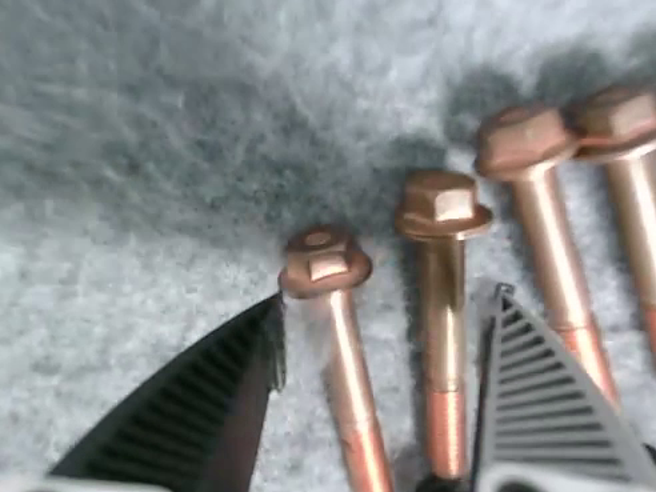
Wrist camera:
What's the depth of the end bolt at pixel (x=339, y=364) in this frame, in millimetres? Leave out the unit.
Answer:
142
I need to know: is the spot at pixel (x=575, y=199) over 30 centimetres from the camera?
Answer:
No.
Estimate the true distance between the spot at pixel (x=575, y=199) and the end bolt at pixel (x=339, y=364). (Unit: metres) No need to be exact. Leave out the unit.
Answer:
0.06
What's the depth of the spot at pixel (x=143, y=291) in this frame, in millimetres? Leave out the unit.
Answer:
141
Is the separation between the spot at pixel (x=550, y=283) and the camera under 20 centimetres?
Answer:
Yes.
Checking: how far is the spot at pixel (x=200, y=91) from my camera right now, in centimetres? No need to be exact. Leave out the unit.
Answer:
13
